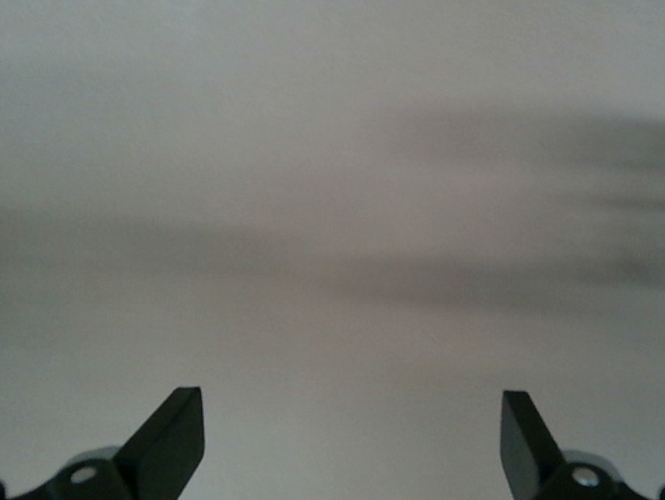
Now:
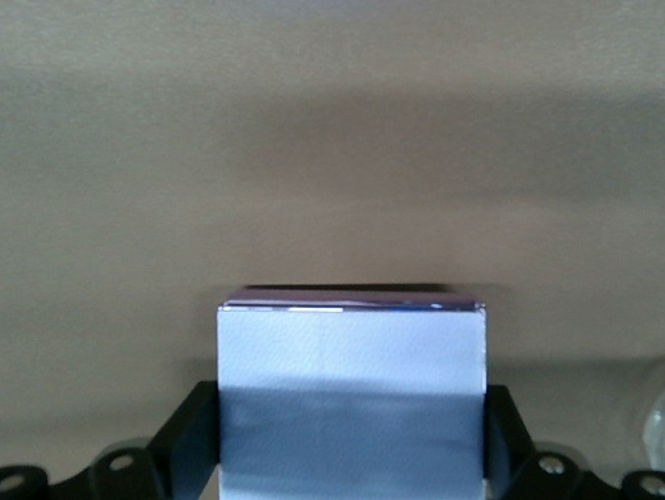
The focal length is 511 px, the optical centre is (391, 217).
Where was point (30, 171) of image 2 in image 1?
out of view
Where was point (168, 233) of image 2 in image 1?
[512, 31]
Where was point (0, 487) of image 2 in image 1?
on the gripper
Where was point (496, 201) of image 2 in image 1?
out of view
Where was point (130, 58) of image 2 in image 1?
out of view
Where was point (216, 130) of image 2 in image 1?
out of view
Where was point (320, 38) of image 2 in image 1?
out of view
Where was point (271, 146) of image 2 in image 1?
out of view
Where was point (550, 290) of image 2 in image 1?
out of view
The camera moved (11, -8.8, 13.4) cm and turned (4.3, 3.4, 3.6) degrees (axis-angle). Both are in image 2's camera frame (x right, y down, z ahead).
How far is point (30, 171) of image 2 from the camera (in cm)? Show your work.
In image 1: out of view, so can't triangulate
Estimated depth ≈ 14.5 cm
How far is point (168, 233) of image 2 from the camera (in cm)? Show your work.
In image 1: (512, 31)
Lens distortion: small
With the camera's turn undone = (512, 31) rotated by (-4.3, -3.4, -3.6) degrees = (468, 69)
Parallax in x = 468 − 168 = 300 px
Pixels from centre = 468 − 391 = 77 px
Depth = (focal length × move right − pixels from centre × move ahead) ÷ parallax = (511 × 11 − 77 × 13.4) ÷ 300 = (5621 − 1031.8) ÷ 300 = 4589.2 ÷ 300 = 15.3 cm
